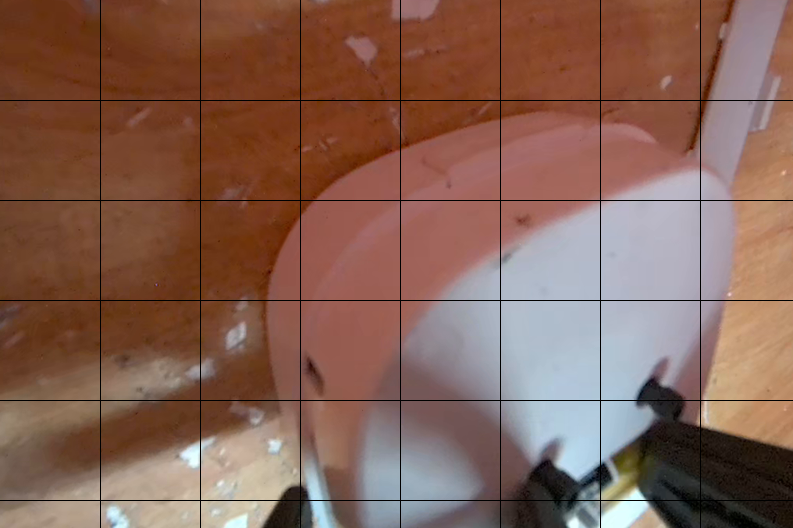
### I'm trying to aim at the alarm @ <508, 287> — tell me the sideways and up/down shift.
1.3 centimeters right, 4.6 centimeters up.

